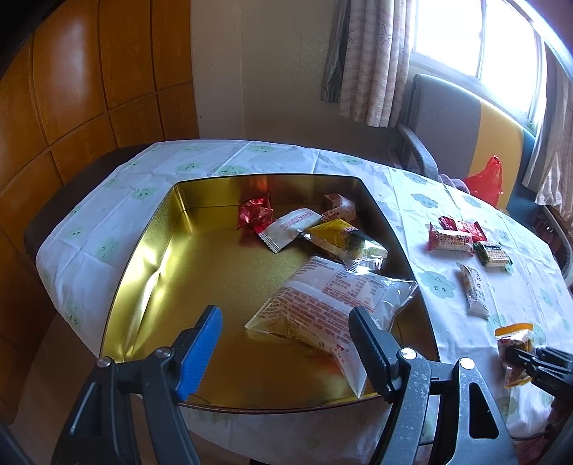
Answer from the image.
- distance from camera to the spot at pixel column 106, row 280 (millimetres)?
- I'd estimate 227 millimetres.
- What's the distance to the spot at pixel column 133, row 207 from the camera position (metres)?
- About 0.338 metres.
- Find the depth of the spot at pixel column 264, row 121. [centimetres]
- I'd estimate 132.6 centimetres.
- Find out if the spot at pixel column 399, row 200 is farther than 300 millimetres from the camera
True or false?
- true
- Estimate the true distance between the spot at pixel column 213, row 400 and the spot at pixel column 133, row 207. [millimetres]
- Around 359 millimetres, point to point.
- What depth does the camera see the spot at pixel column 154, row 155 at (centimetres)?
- About 51.1 centimetres from the camera.
